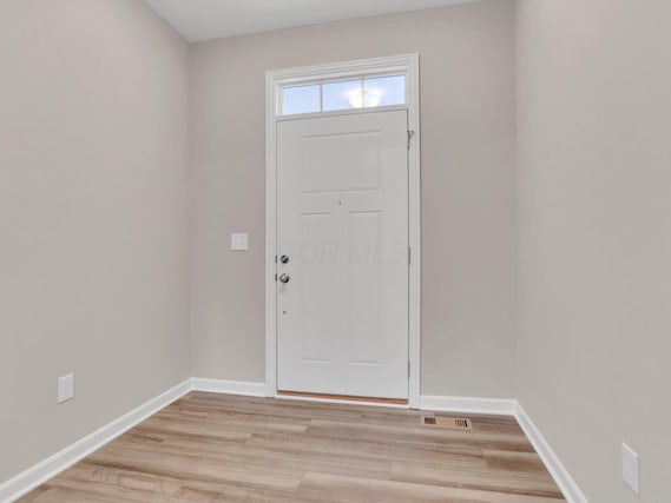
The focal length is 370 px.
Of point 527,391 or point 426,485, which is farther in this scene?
point 527,391

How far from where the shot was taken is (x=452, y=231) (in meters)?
2.61

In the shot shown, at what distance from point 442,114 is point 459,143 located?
0.24 metres

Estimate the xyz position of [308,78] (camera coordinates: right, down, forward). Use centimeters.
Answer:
(-21, -133, 284)

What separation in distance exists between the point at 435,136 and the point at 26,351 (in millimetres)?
2685

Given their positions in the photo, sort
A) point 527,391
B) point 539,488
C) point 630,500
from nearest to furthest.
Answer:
1. point 630,500
2. point 539,488
3. point 527,391

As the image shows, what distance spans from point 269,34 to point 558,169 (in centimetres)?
231

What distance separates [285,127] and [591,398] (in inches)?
98.2

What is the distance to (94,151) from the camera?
2.11m

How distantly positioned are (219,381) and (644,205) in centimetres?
286

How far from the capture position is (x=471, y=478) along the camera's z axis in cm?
180

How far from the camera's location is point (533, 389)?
2.19 meters

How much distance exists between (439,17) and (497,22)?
0.39m

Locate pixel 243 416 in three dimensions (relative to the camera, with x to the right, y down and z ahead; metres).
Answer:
(-0.62, 1.12, 2.50)

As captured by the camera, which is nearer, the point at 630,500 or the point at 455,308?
the point at 630,500

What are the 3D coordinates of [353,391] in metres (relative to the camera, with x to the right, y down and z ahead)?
(0.13, 1.04, 2.73)

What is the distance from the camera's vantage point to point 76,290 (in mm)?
1991

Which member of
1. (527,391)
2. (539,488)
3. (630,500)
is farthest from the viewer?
(527,391)

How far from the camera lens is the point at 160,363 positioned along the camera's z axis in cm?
268

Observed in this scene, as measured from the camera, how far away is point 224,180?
2.97 m

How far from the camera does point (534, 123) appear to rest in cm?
217

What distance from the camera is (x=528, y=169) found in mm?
2275

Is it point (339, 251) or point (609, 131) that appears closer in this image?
point (609, 131)
